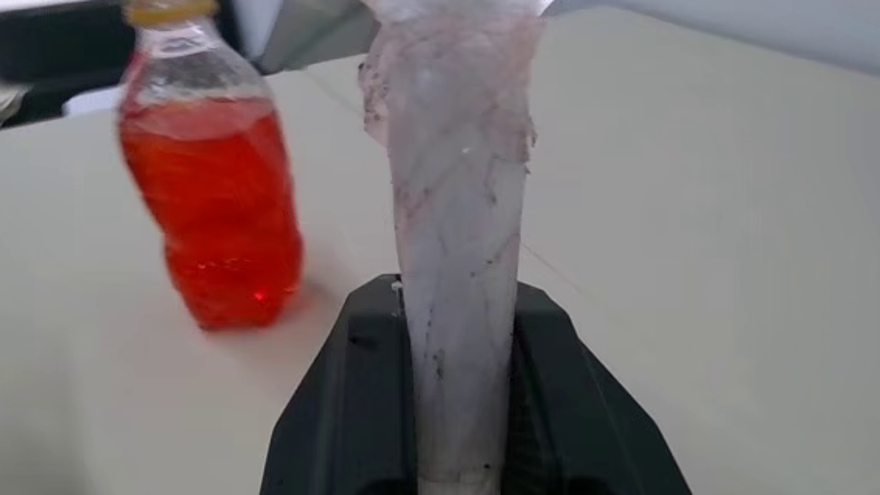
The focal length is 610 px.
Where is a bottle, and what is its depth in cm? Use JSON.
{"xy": [201, 133], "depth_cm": 22.9}
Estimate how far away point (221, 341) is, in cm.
29.2
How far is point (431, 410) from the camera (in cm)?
7.2
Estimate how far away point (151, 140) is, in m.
0.228
